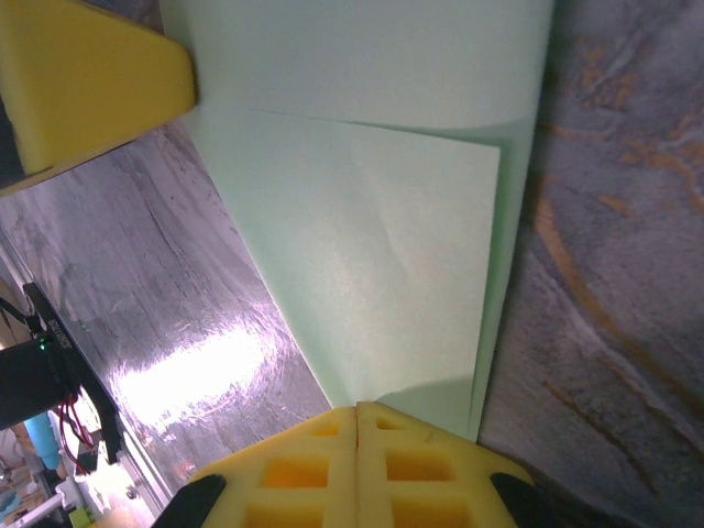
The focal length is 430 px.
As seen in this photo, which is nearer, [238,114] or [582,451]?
[582,451]

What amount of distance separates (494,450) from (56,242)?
310 mm

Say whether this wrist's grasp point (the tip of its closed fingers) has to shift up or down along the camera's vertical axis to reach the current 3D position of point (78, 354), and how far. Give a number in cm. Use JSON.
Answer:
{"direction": "down", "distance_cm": 3.8}

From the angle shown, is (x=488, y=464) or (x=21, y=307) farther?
(x=21, y=307)

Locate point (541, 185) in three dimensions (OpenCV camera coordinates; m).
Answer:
(0.024, -0.010, 0.054)

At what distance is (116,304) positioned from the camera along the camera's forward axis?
21.9cm

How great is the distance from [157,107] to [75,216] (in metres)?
0.166

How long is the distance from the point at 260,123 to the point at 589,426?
0.264ft

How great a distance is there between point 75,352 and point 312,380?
0.330 metres

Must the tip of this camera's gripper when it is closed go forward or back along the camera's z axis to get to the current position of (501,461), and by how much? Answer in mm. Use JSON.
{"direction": "back", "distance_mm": 26}

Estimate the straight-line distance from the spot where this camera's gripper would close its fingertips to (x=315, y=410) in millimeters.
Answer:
19

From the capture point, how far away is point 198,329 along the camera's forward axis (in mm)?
149

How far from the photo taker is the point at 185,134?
11.6 cm

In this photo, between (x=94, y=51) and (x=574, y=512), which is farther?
(x=94, y=51)

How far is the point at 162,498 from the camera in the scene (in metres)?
0.281

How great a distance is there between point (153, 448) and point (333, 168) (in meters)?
0.244

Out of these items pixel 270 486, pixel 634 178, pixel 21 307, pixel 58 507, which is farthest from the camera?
pixel 58 507

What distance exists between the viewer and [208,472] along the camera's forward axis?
0.216 ft

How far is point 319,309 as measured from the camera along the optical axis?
95 mm

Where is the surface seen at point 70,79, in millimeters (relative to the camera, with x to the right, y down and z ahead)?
(-56, -37, 84)

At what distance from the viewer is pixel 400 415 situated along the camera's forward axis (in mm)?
84

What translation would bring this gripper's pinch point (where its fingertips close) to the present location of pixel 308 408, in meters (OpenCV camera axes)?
(-0.013, 0.002, 0.018)

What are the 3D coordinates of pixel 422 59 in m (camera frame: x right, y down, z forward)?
(0.010, -0.029, 0.060)

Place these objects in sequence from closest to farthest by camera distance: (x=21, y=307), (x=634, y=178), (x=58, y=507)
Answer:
(x=634, y=178) → (x=21, y=307) → (x=58, y=507)

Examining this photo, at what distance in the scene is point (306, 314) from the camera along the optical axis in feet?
0.324

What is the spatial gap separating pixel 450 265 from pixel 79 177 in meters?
0.200

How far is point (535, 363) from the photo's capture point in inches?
2.43
